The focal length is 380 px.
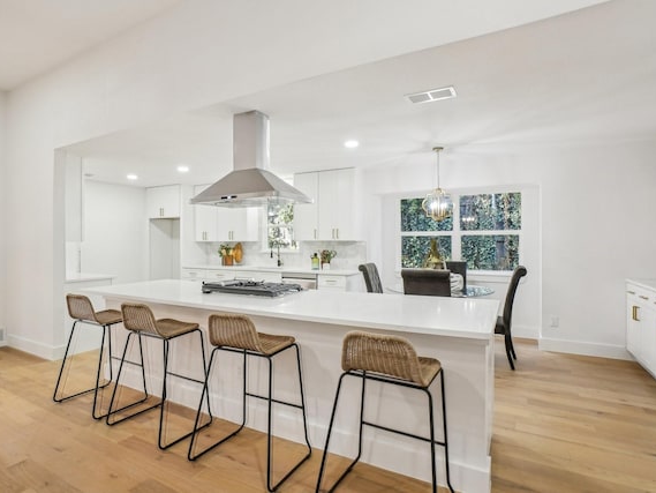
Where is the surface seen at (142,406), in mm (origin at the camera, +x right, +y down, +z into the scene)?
(-1470, 1268, 3000)

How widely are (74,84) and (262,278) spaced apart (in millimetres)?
3373

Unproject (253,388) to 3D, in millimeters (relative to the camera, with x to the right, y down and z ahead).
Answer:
(-529, 998, 2683)

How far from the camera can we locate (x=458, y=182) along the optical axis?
5.04 meters

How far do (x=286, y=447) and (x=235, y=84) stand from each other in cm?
254

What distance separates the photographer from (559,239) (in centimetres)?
449

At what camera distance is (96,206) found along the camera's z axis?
21.4ft

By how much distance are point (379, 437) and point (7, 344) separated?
498cm

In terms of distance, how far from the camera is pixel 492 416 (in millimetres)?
2808

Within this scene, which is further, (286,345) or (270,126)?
(270,126)

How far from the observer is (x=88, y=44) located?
3736 millimetres

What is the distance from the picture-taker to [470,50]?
7.06 ft

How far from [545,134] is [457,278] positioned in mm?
1659

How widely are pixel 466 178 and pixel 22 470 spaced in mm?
5037

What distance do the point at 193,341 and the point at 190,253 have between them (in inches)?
171

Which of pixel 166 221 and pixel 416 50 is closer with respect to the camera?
pixel 416 50

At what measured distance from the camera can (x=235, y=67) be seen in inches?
111

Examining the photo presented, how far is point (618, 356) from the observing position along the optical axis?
4.24 m

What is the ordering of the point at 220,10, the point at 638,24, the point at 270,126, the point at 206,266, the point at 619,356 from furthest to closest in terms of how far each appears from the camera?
the point at 206,266 > the point at 619,356 > the point at 270,126 > the point at 220,10 > the point at 638,24

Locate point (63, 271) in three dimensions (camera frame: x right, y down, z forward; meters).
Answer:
(-2.99, 0.29, 4.27)

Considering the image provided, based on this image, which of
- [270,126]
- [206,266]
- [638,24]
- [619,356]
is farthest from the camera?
[206,266]

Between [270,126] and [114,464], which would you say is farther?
[270,126]

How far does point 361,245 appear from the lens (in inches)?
228
